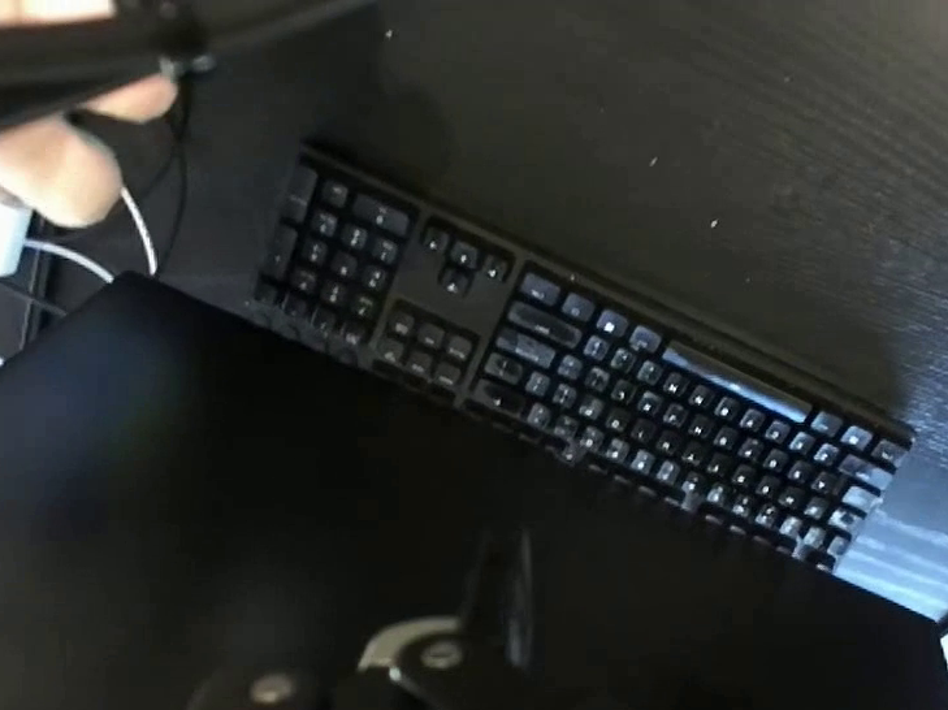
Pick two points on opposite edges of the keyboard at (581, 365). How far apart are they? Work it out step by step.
Actual span ≈ 43.1 cm
Edge pixels: (272, 232), (883, 496)
Span in pixels = √((883 - 272)² + (496 - 232)²) = 666 px
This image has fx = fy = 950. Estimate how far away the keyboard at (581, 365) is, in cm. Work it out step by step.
Distance = focal length × actual span / span in pixels = 950 × 43.1 / 666 = 61.5 cm
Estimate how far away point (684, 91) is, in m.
0.558
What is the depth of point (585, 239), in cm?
60.5
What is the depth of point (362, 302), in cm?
59.3
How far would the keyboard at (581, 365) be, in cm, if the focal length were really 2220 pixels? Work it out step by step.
Distance = focal length × actual span / span in pixels = 2220 × 43.1 / 666 = 143.7 cm
